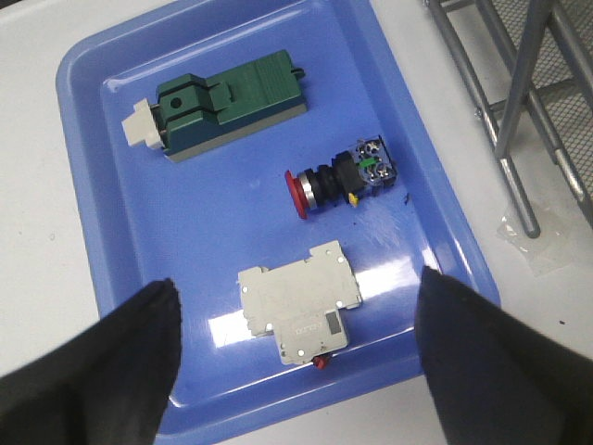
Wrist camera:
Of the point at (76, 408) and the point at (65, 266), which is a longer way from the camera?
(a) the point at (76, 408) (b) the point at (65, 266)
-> (b) the point at (65, 266)
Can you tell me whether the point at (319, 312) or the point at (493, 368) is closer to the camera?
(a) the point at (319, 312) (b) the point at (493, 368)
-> (b) the point at (493, 368)
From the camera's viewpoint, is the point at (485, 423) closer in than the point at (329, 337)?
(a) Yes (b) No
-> (a) Yes
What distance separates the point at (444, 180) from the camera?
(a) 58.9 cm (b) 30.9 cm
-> (b) 30.9 cm
